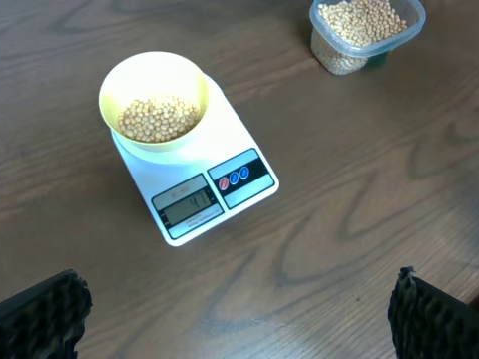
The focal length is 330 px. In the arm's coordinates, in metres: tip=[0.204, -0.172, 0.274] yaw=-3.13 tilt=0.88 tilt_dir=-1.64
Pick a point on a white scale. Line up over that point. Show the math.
White scale: pixel (204, 180)
Going straight down, the gripper lands at: (216, 315)
Error right in the picture ≈ -0.021 m
Error up in the picture ≈ 0.145 m
Picture right, in the arm's axes = (cos(yaw), sin(yaw)) = (cos(-3.13), sin(-3.13)) = (-1.000, -0.012)
Picture up, in the arm's axes = (-sin(yaw), cos(yaw)) = (0.012, -1.000)
Move = error right × picture right + error up × picture up = -0.021 × (-1.000, -0.012) + 0.145 × (0.012, -1.000) = (0.023, -0.145) m
Target = tip + move = (0.204, -0.172) + (0.023, -0.145) = (0.227, -0.317) m
Distance to move = √(0.023² + (-0.145)²) = 0.147 m
Lined up before the move (within 0.02 m)? 0.147 ≥ 0.02, so no
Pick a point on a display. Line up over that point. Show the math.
Display: pixel (195, 202)
Going straight down, the gripper lands at: (216, 315)
Error right in the picture ≈ -0.030 m
Error up in the picture ≈ 0.119 m
Picture right, in the arm's axes = (cos(yaw), sin(yaw)) = (cos(-3.13), sin(-3.13)) = (-1.000, -0.012)
Picture up, in the arm's axes = (-sin(yaw), cos(yaw)) = (0.012, -1.000)
Move = error right × picture right + error up × picture up = -0.030 × (-1.000, -0.012) + 0.119 × (0.012, -1.000) = (0.031, -0.119) m
Target = tip + move = (0.204, -0.172) + (0.031, -0.119) = (0.235, -0.291) m
Distance to move = √(0.031² + (-0.119)²) = 0.123 m
Lined up before the move (within 0.02 m)? 0.123 ≥ 0.02, so no
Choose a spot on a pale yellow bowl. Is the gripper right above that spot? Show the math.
Pale yellow bowl: pixel (155, 74)
Going straight down, the gripper lands at: (216, 315)
Error right in the picture ≈ -0.086 m
Error up in the picture ≈ 0.261 m
Picture right, in the arm's axes = (cos(yaw), sin(yaw)) = (cos(-3.13), sin(-3.13)) = (-1.000, -0.012)
Picture up, in the arm's axes = (-sin(yaw), cos(yaw)) = (0.012, -1.000)
Move = error right × picture right + error up × picture up = -0.086 × (-1.000, -0.012) + 0.261 × (0.012, -1.000) = (0.089, -0.260) m
Target = tip + move = (0.204, -0.172) + (0.089, -0.260) = (0.293, -0.432) m
Distance to move = √(0.089² + (-0.260)²) = 0.275 m
Lined up (within 0.02 m)? 0.275 ≥ 0.02, so no
